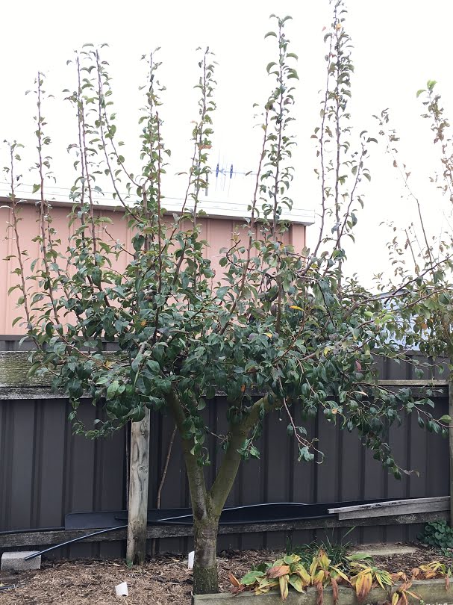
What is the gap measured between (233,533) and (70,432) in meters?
1.31

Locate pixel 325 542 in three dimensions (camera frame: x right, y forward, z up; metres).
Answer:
(0.70, 4.08, -1.72)

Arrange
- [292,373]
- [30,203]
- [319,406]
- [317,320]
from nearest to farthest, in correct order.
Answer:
[292,373] → [317,320] → [319,406] → [30,203]

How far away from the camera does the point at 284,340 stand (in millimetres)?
2826

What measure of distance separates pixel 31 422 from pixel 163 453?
0.88 m

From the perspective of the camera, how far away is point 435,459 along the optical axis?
448cm

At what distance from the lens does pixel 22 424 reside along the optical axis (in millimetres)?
3605

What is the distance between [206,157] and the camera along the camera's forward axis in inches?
109

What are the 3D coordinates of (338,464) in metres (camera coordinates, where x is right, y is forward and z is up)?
(0.83, 4.23, -1.20)

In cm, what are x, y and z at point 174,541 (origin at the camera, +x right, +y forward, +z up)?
(-35, 383, -160)

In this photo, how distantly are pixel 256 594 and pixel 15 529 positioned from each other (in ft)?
5.67

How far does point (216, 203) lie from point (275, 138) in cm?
250

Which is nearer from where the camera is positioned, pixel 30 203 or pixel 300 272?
pixel 300 272

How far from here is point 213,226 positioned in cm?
534

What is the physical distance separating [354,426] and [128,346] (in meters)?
1.41

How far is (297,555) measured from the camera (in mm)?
3205

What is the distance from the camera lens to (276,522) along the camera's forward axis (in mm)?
3975

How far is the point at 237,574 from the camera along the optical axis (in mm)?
3449

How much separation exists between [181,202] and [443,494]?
3.24m

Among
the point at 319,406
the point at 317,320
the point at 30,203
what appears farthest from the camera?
the point at 30,203

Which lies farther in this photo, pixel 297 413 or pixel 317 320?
pixel 297 413

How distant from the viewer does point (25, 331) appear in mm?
4883
